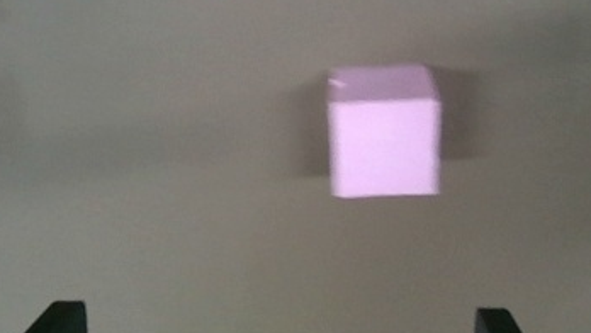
will need to grip the pink block @ 386,129, how wide is it
[a] 0.035 m [b] 0.064 m
[b] 0.064 m
Need depth of the pink block @ 386,129 from the camera.
[a] 0.198 m [b] 0.054 m [c] 0.104 m [d] 0.377 m
[d] 0.377 m
